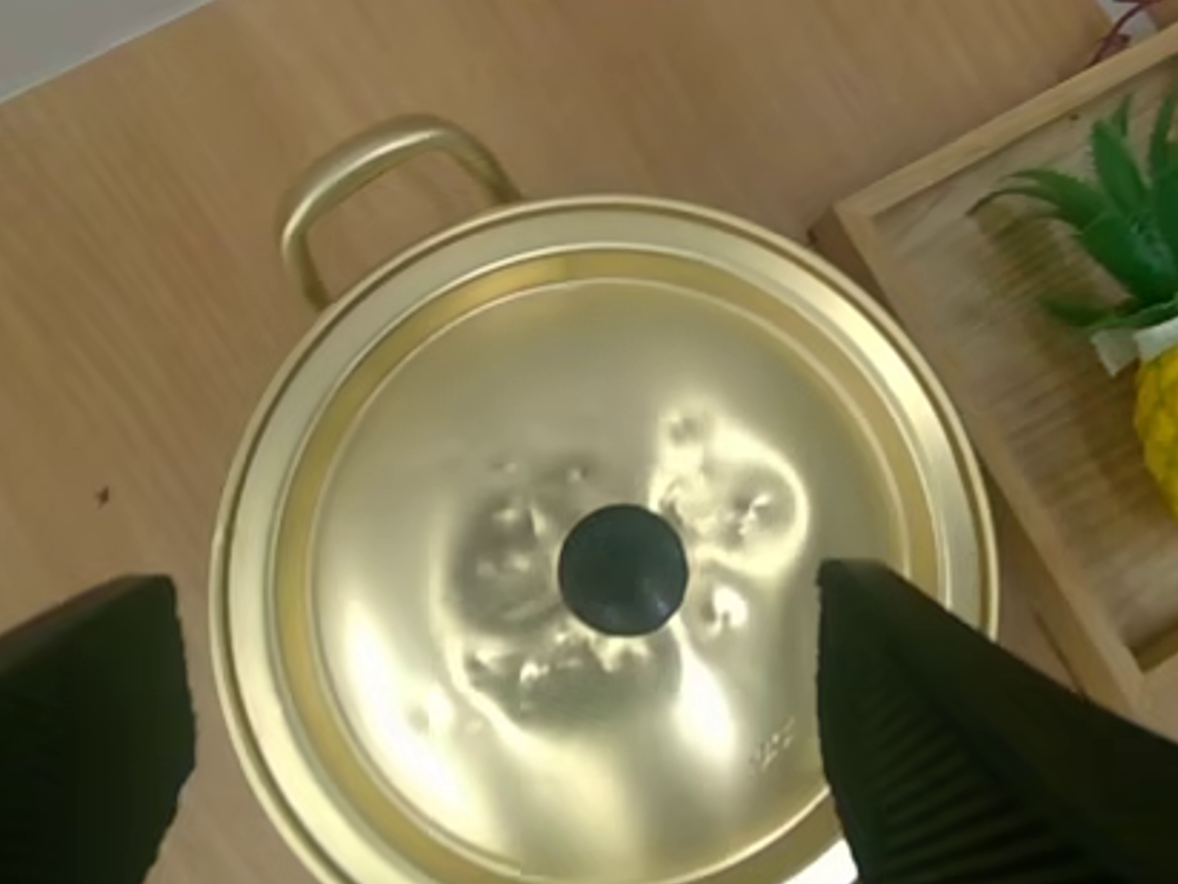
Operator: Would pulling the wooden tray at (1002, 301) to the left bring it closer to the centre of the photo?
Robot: yes
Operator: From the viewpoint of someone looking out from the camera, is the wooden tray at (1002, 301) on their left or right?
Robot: right
